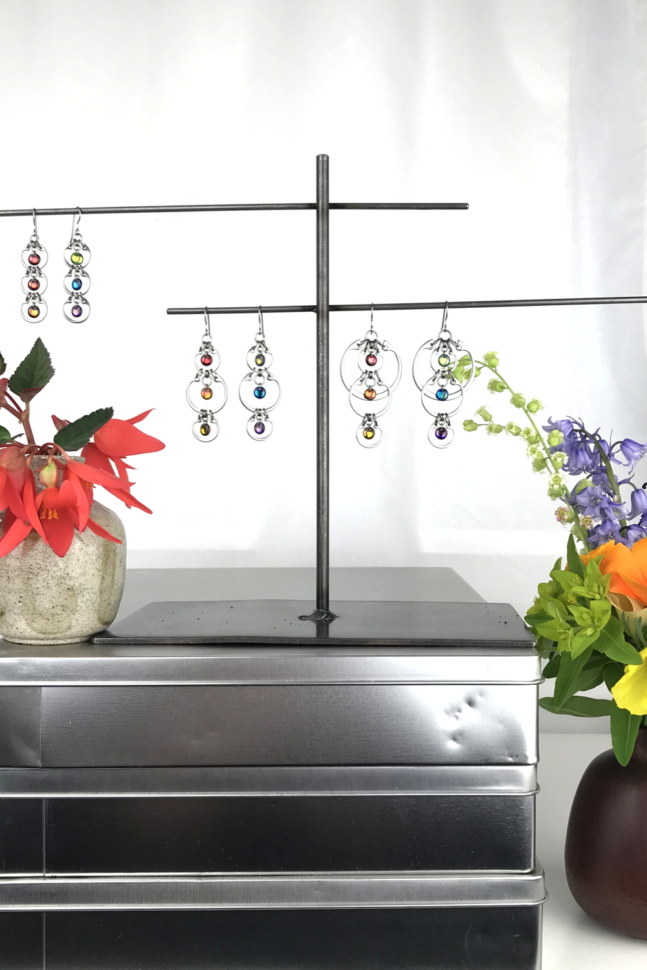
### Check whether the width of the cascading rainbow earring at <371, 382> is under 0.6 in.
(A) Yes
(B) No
B

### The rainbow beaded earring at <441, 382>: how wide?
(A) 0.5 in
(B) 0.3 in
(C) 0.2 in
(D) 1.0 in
D

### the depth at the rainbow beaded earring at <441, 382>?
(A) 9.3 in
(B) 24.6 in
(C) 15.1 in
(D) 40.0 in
B

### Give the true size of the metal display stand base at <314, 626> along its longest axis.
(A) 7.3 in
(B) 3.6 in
A

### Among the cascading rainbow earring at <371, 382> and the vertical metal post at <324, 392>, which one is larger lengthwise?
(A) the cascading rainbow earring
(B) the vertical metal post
B

